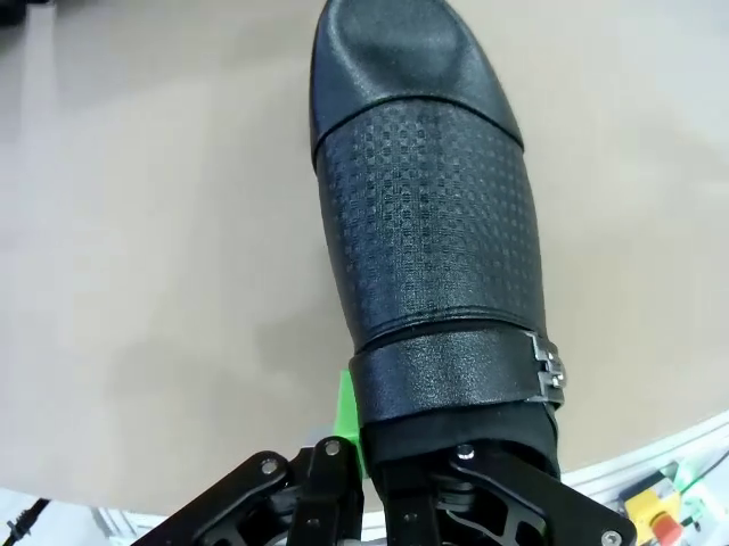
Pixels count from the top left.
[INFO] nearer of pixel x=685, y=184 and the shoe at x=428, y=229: shoe at x=428, y=229
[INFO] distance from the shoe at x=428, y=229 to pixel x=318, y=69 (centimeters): 7.3
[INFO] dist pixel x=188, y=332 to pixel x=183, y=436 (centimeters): 7.8
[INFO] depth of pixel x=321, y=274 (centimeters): 21.9
